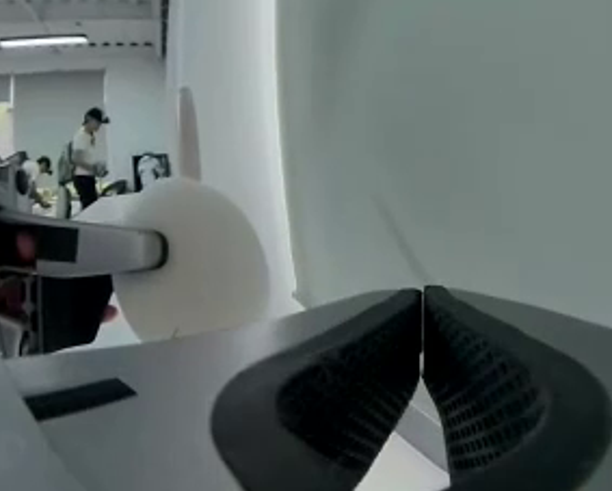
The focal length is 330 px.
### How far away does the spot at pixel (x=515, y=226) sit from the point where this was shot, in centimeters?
Depth: 19.2 centimeters.

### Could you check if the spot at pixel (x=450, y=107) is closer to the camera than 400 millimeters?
yes

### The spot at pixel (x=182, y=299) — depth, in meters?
About 0.249 meters.

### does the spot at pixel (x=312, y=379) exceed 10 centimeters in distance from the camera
no

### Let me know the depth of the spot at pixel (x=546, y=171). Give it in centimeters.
The camera is 15.6 centimeters from the spot at pixel (x=546, y=171).

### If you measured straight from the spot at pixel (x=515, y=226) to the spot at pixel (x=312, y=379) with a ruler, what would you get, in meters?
Somewhere around 0.184 meters.

